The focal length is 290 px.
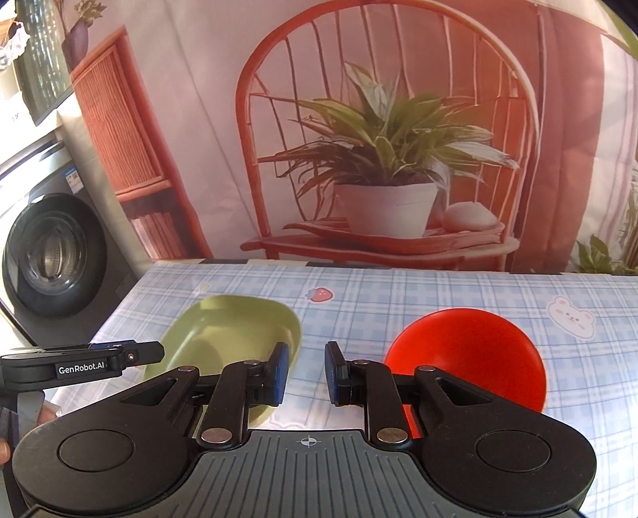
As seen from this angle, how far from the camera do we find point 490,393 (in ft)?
0.215

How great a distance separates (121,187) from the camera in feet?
1.600

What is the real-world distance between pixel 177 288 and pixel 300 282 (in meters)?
0.187

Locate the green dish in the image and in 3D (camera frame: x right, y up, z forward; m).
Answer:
(239,330), at (-0.070, -0.056, 0.305)

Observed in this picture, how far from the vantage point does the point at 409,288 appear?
31.9cm

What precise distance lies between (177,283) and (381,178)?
0.328 metres

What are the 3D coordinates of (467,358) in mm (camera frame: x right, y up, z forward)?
(129, -64, 205)

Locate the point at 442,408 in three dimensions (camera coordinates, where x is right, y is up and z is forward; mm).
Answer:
(33, -32, 62)

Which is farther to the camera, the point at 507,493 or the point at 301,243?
the point at 301,243

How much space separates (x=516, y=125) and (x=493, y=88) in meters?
0.057

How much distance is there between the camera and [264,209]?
0.465 m

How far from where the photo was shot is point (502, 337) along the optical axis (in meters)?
0.184

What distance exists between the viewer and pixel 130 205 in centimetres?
51.5

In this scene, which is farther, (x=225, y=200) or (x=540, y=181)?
(x=225, y=200)

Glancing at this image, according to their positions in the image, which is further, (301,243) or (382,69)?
(301,243)

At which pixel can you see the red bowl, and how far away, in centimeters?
(471, 351), 20.3 centimeters

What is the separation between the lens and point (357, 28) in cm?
24.4

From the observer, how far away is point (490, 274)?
0.312m

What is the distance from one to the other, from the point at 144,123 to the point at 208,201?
0.180 meters
